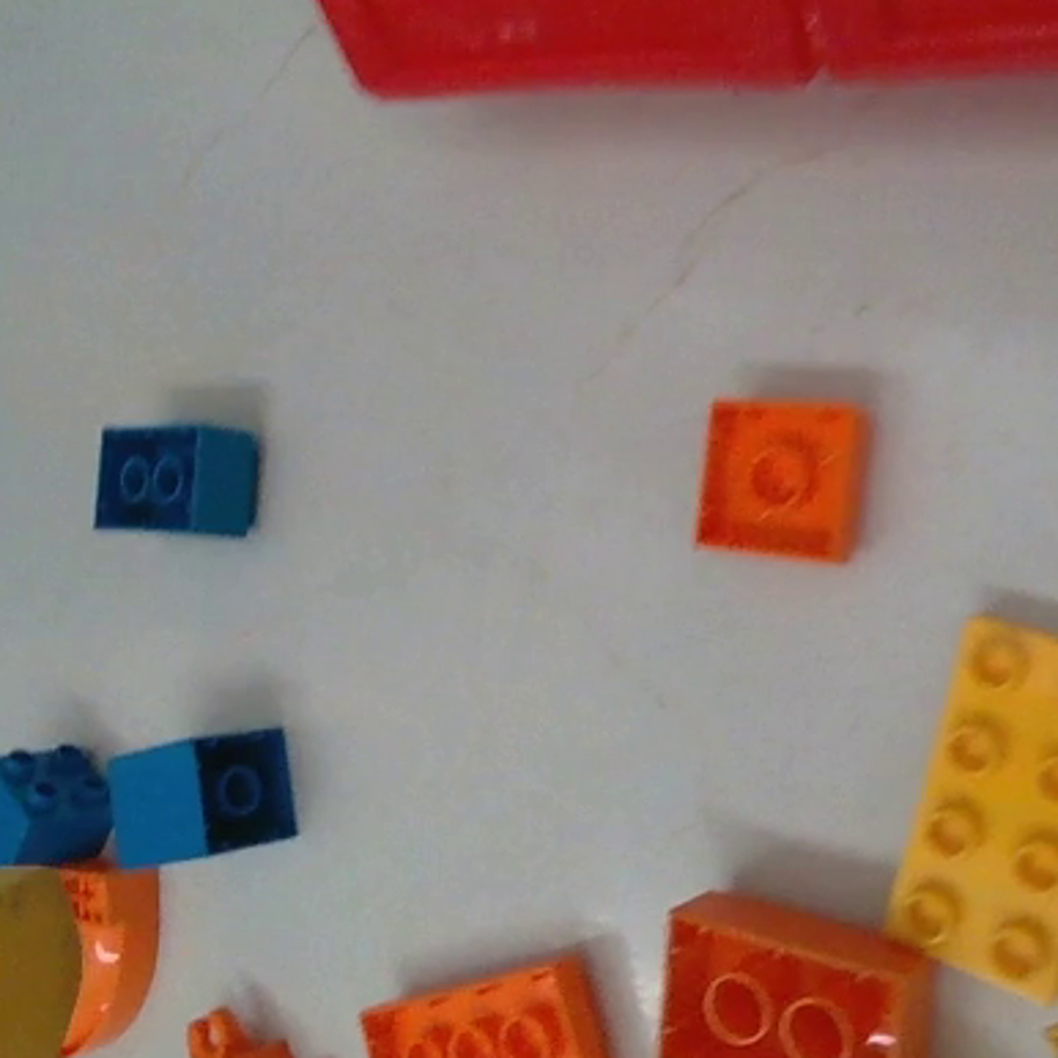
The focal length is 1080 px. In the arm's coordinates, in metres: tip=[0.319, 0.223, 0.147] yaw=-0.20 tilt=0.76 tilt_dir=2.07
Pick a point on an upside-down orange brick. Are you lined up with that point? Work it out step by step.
Upside-down orange brick: pixel (796, 1010)
Spot straight below the gripper: (954, 778)
Gap right in the picture ≈ -0.027 m
Gap up in the picture ≈ -0.043 m
Picture right, in the arm's axes = (cos(yaw), sin(yaw)) = (cos(-0.20), sin(-0.20)) = (0.980, -0.199)
Picture up, in the arm's axes = (-sin(yaw), cos(yaw)) = (0.199, 0.980)
Move = gap right × picture right + gap up × picture up = -0.027 × (0.980, -0.199) + (-0.043) × (0.199, 0.980) = (-0.035, -0.037) m
Goal = tip + move = (0.319, 0.223) + (-0.035, -0.037) = (0.284, 0.186) m
Distance to move = √((-0.035)² + (-0.037)²) = 0.051 m
Lined up (within 0.02 m)? 0.051 ≥ 0.02, so no
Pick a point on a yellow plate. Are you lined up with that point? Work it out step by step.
Yellow plate: pixel (1023, 801)
Spot straight below the gripper: (954, 778)
Gap right in the picture ≈ 0.012 m
Gap up in the picture ≈ -0.004 m
Picture right, in the arm's axes = (cos(yaw), sin(yaw)) = (cos(-0.20), sin(-0.20)) = (0.980, -0.199)
Picture up, in the arm's axes = (-sin(yaw), cos(yaw)) = (0.199, 0.980)
Move = gap right × picture right + gap up × picture up = 0.012 × (0.980, -0.199) + (-0.004) × (0.199, 0.980) = (0.011, -0.006) m
Goal = tip + move = (0.319, 0.223) + (0.011, -0.006) = (0.330, 0.217) m
Distance to move = √(0.011² + (-0.006)²) = 0.013 m
Lined up (within 0.02 m)? 0.013 < 0.02, so yes
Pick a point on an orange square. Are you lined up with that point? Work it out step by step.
Orange square: pixel (782, 475)
Spot straight below the gripper: (954, 778)
Gap right in the picture ≈ -0.034 m
Gap up in the picture ≈ 0.058 m
Picture right, in the arm's axes = (cos(yaw), sin(yaw)) = (cos(-0.20), sin(-0.20)) = (0.980, -0.199)
Picture up, in the arm's axes = (-sin(yaw), cos(yaw)) = (0.199, 0.980)
Move = gap right × picture right + gap up × picture up = -0.034 × (0.980, -0.199) + 0.058 × (0.199, 0.980) = (-0.022, 0.064) m
Goal = tip + move = (0.319, 0.223) + (-0.022, 0.064) = (0.297, 0.287) m
Distance to move = √((-0.022)² + 0.064²) = 0.068 m
Lined up (within 0.02 m)? 0.068 ≥ 0.02, so no
